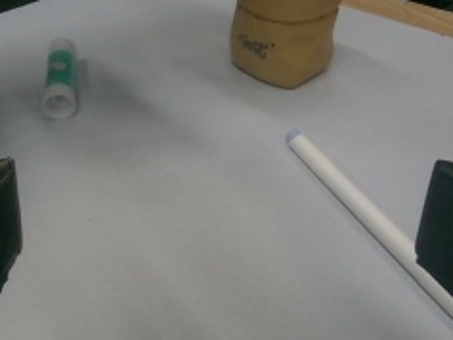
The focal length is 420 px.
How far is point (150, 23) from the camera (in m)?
0.450
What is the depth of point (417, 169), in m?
0.258
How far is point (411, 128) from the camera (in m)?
0.287
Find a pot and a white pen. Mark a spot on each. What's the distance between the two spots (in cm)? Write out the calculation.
Pot: pixel (285, 18), depth ≈ 29.5 cm
White pen: pixel (373, 218), depth ≈ 22.2 cm
Difference across the image ≈ 13.4 cm
Depth difference = 29.5 - 22.2 = 7.3 cm
Straight-line distance = √(difference across the image² + depth difference²) = √(13.4² + 7.3²) = 15.3 cm
